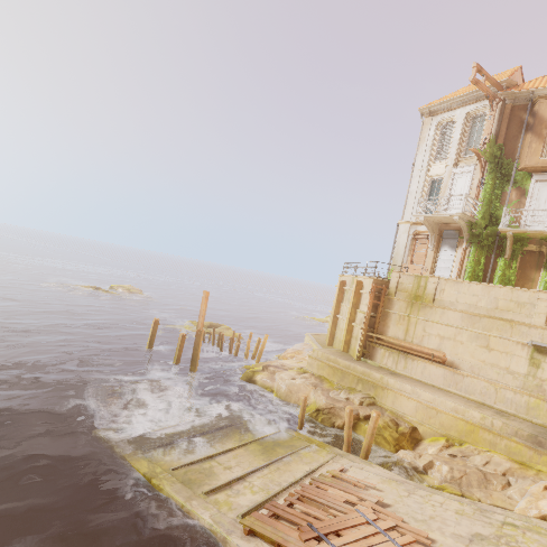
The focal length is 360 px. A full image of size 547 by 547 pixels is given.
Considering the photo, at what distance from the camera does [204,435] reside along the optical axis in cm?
1462

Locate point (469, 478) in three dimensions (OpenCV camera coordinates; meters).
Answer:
(7.46, 7.83, 12.49)

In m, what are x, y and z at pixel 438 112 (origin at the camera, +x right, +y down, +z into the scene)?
(11.91, -11.30, 26.16)

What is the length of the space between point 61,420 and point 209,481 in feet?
27.5

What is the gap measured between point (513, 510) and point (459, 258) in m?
15.2

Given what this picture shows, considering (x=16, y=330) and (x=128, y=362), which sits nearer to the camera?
(x=128, y=362)

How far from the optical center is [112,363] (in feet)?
80.3

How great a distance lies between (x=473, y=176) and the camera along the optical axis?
2289cm

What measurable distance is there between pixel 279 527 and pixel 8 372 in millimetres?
18419

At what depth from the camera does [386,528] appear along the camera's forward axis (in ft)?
28.9

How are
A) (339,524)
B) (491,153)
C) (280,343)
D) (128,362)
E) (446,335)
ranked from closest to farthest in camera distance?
(339,524) → (446,335) → (491,153) → (128,362) → (280,343)

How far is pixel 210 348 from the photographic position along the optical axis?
33.3m

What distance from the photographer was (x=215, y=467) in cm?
1218

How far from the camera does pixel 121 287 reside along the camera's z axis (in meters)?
56.8

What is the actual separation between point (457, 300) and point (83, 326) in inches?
1225

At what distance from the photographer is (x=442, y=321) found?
1821 cm

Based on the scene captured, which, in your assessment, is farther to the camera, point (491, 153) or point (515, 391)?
point (491, 153)

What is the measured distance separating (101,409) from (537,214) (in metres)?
25.5

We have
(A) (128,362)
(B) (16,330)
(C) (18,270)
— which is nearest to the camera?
(A) (128,362)

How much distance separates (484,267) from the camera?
21.6 metres

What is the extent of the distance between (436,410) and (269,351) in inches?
884

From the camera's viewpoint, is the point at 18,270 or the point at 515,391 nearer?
the point at 515,391

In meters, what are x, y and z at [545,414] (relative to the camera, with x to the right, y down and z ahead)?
(11.52, 5.99, 13.94)
